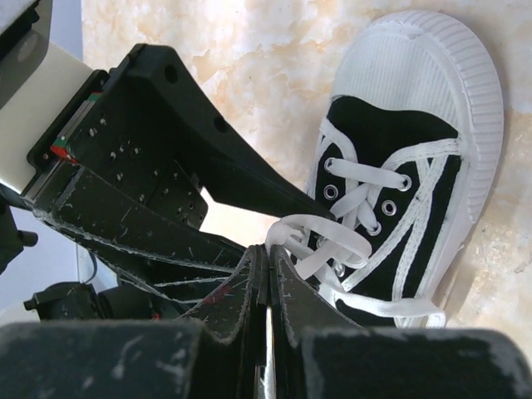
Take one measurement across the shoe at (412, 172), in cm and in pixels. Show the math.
True span ~ 9.5 cm
Edge pixels: (318, 141), (486, 197)
Span in the image = sqrt((486 - 318)**2 + (197 - 141)**2) = 177 px
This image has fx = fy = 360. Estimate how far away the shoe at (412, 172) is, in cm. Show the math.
Depth = focal length * true span / span in the image = 360 * 9.5 / 177 = 19.3 cm
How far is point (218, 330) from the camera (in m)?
0.067
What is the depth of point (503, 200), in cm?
19.2
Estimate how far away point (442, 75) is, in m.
0.167
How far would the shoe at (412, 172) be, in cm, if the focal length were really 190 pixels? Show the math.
Depth = focal length * true span / span in the image = 190 * 9.5 / 177 = 10.2 cm
